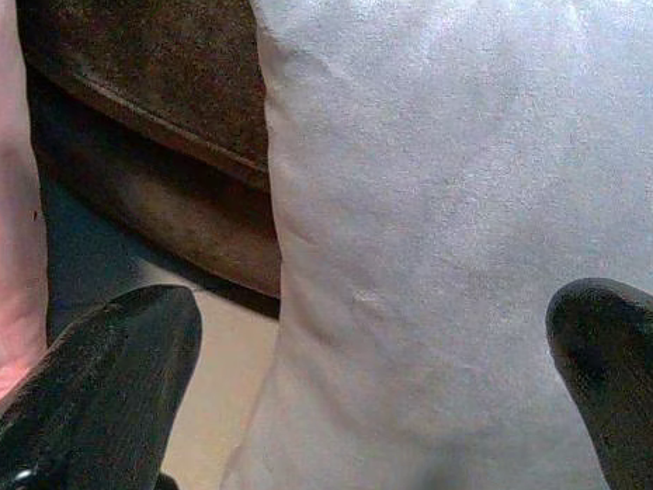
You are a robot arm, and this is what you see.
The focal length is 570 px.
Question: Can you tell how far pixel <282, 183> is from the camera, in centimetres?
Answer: About 19.1 centimetres.

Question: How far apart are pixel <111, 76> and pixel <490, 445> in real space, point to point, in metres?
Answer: About 0.278 metres.

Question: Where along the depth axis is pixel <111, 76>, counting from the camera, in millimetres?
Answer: About 331 millimetres.

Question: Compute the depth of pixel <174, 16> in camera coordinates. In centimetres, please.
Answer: About 27.7 centimetres.

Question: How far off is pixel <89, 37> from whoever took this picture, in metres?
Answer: About 0.315 metres.

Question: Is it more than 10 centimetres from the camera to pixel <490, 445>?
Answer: Yes.

